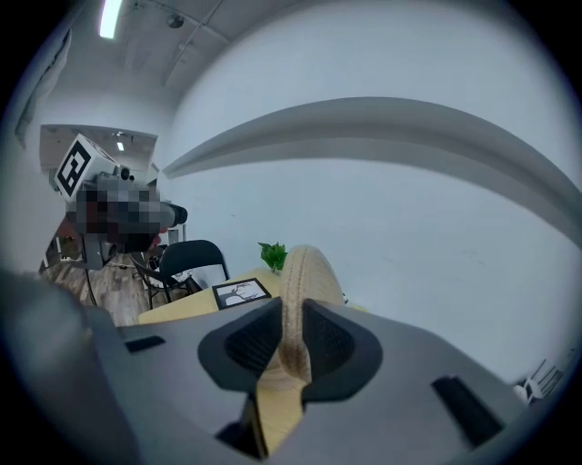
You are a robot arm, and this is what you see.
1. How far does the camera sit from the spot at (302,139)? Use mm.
595mm
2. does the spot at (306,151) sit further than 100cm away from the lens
nope
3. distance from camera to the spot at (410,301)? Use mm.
416mm
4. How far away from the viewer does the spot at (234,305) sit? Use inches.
17.4in
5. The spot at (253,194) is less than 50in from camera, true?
yep
